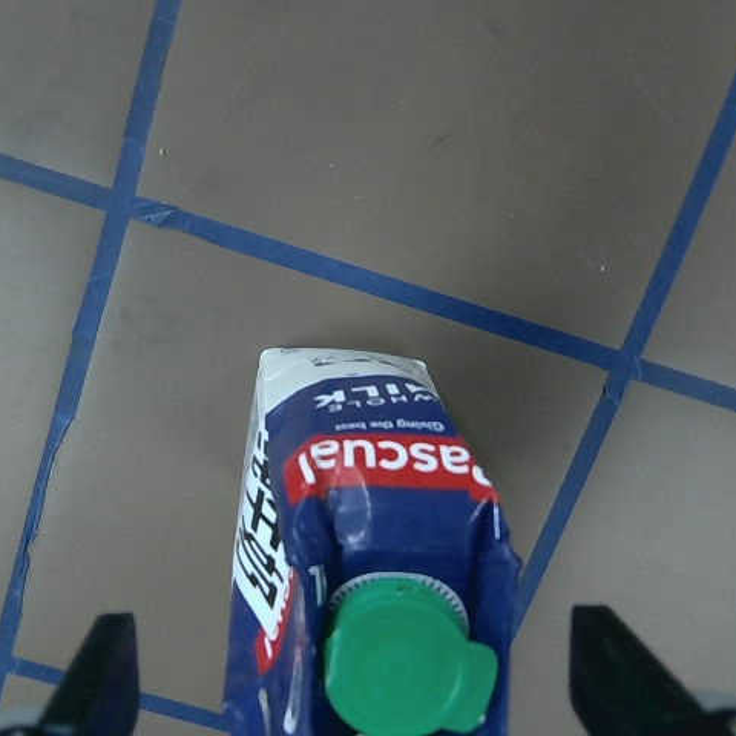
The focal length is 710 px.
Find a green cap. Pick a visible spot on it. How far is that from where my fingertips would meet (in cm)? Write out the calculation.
Where the fingertips would meet: pixel (349, 626), depth ≈ 16.0 cm
Green cap: pixel (404, 675), depth ≈ 14.1 cm
Ahead = object depth − fingertip depth = 14.1 − 16.0 = -1.9 cm
Right of the fingertips ≈ 0.9 cm
Down from the fingertips ≈ 0.3 cm
Total distance = √(ahead² + right² + down²) = √((-1.9)² + 0.9² + 0.3²) = 2.1 cm
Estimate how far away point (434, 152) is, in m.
0.297
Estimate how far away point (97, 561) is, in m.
0.344
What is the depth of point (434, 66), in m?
0.289
